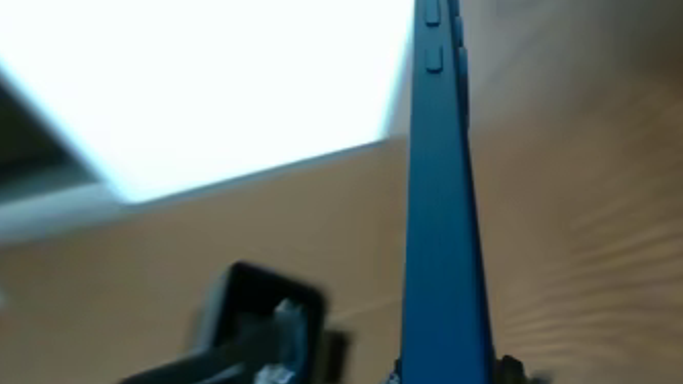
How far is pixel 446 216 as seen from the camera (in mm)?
92

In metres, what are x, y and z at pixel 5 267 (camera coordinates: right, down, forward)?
(-0.438, 0.100, 0.943)

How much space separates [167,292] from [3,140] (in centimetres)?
28.4

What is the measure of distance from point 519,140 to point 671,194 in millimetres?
171

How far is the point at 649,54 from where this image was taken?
0.30 metres

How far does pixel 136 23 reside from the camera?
54.7 centimetres

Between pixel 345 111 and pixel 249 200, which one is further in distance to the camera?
pixel 249 200

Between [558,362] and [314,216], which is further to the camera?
[314,216]

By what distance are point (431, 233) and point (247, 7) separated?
0.51 meters

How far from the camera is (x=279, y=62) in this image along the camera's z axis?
0.67 meters

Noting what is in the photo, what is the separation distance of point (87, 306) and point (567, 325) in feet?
2.21

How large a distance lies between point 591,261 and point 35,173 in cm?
74.8

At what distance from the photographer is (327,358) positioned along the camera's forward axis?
0.25 meters

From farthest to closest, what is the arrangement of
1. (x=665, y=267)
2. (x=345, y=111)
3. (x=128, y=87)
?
(x=345, y=111)
(x=128, y=87)
(x=665, y=267)

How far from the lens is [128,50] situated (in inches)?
22.83

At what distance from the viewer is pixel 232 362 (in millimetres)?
153

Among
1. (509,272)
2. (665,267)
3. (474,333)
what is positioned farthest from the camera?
(509,272)

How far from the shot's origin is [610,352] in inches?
16.27

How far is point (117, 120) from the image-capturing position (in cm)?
70.5

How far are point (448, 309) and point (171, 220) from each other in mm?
912

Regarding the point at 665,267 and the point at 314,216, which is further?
the point at 314,216

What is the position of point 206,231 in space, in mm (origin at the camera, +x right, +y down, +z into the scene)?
(-182, 54, 953)

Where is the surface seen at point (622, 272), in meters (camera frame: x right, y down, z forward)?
(0.165, 0.047, 0.372)
